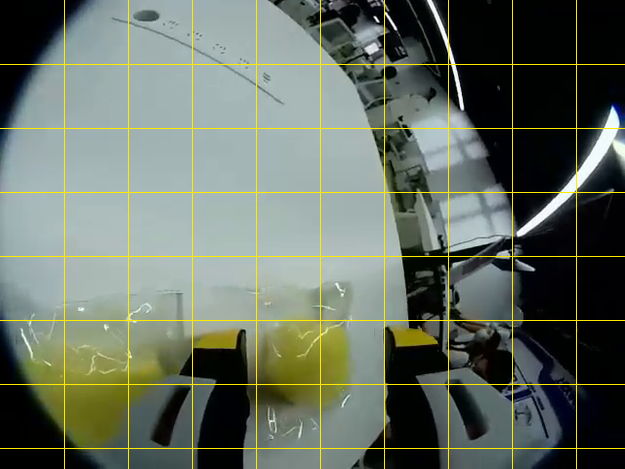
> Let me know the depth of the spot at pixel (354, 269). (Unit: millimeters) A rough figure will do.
Estimated at 298 mm.
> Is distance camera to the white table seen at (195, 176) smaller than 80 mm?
no
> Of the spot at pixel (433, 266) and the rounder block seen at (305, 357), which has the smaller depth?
The rounder block seen at (305, 357), I think.
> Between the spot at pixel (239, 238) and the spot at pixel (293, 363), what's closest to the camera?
The spot at pixel (293, 363) is closer.
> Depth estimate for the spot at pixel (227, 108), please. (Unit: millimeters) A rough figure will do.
Approximately 164 mm.
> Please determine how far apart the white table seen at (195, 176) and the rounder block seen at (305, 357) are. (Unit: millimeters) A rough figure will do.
Around 155 mm, point to point.
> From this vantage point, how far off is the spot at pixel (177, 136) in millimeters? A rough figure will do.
About 119 mm.
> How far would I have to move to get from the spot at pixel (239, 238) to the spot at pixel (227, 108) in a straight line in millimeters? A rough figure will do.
The distance is about 132 mm.
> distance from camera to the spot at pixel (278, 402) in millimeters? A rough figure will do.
Around 135 mm.
